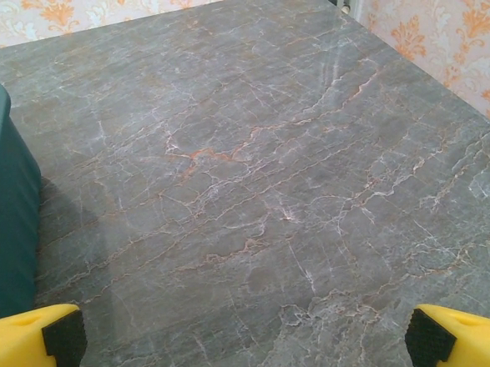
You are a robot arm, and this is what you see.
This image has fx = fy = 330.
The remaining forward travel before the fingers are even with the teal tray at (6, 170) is 8.2 cm.
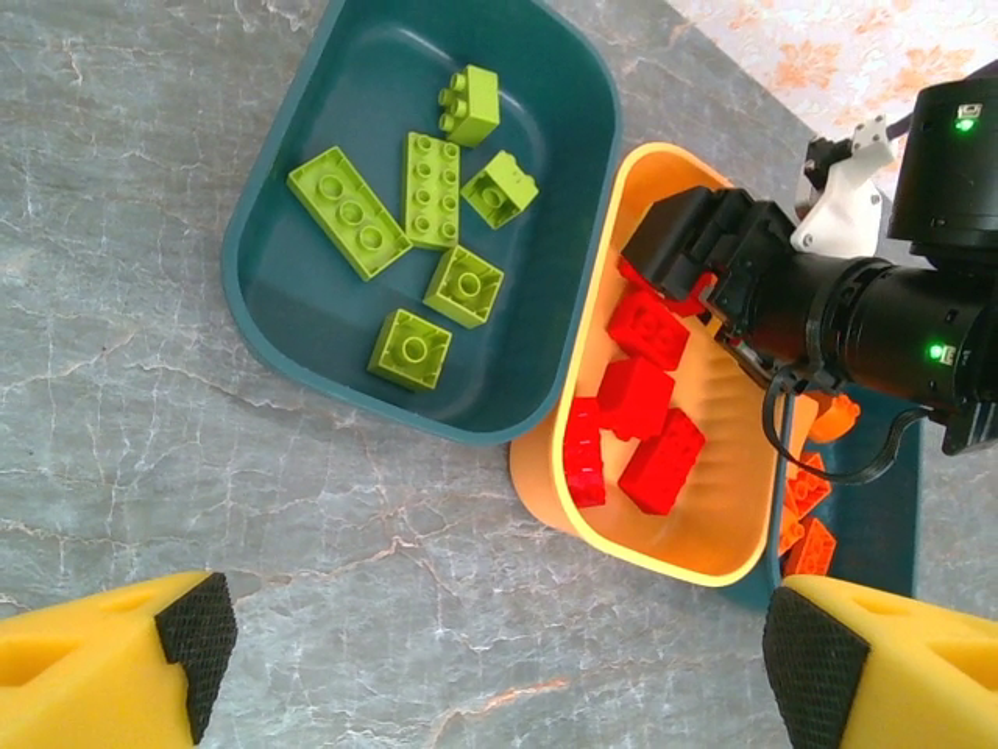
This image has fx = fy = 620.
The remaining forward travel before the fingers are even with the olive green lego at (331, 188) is 25.3 cm.
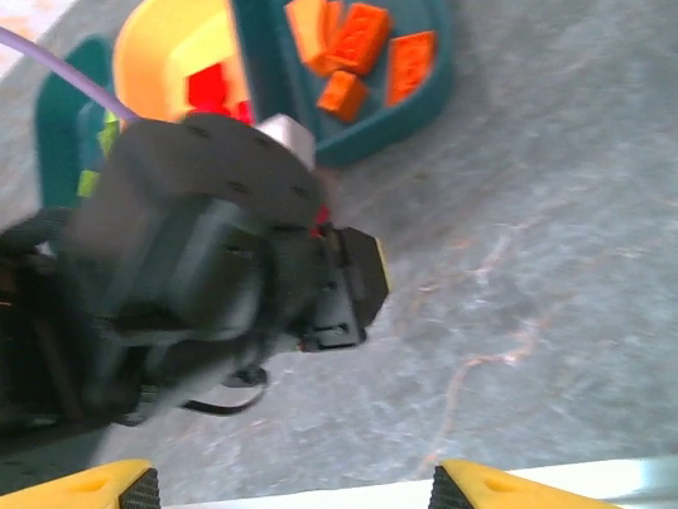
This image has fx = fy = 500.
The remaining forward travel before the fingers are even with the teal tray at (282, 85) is 42.6 cm.
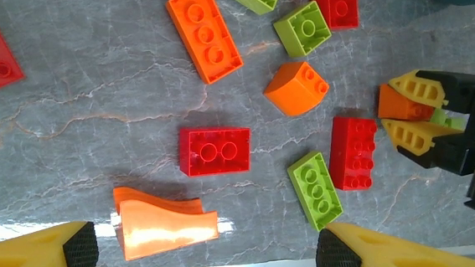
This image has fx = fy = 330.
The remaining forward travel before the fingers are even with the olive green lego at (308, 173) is 16.6 cm.
